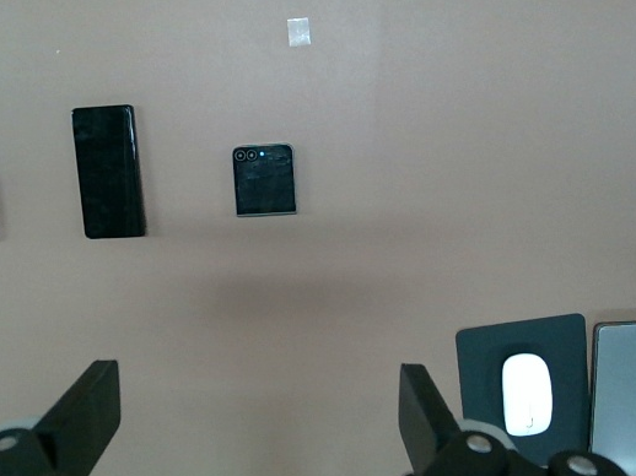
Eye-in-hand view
**Question:** Tell me if the small square black flip phone would slide into a 10cm opening without touching the sides.
A) Yes
B) No
**Answer:** A

**Question:** How long would a straight line from the small square black flip phone at [264, 180] to the long slim black slab at [109, 171] be?
A) 39.7cm
B) 18.4cm
**Answer:** B

**Question:** In this picture, how far from the camera is the small square black flip phone?
A) 38.3cm
B) 56.5cm
**Answer:** B

